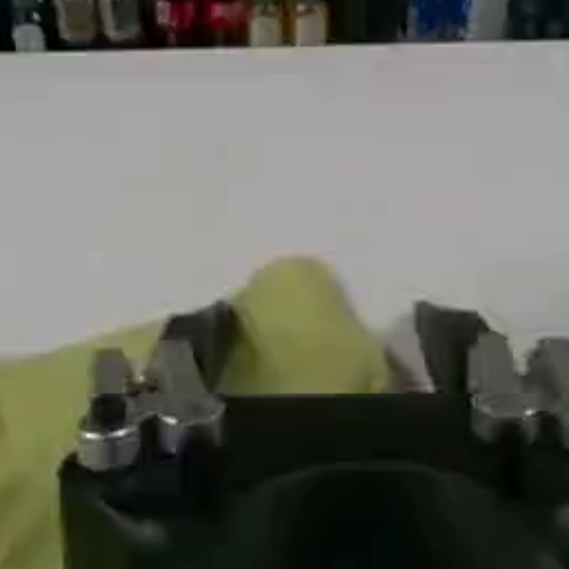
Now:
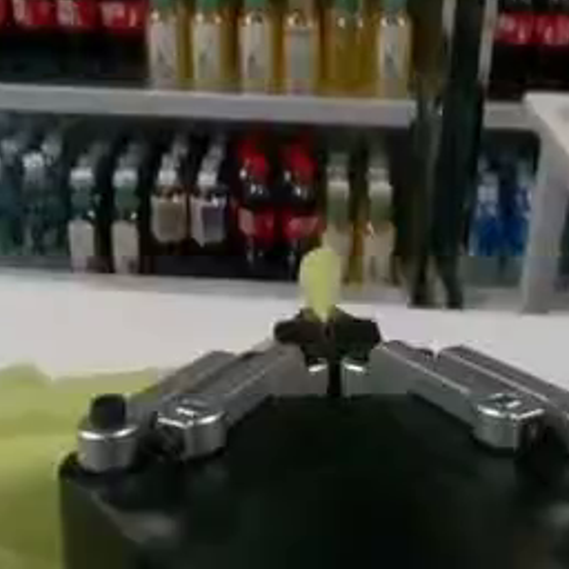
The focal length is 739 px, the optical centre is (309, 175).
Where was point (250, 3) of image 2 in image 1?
out of view
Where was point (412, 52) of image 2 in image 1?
out of view
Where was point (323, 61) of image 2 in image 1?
out of view
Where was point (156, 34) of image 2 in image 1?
out of view
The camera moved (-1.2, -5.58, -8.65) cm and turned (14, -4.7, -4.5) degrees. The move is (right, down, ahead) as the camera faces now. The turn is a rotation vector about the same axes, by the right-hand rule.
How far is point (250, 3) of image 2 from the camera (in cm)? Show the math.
Match in image 1: out of view, so can't triangulate
Depth ≈ 113.8 cm
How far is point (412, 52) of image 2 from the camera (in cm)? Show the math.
Match in image 1: out of view, so can't triangulate
Depth ≈ 115.8 cm
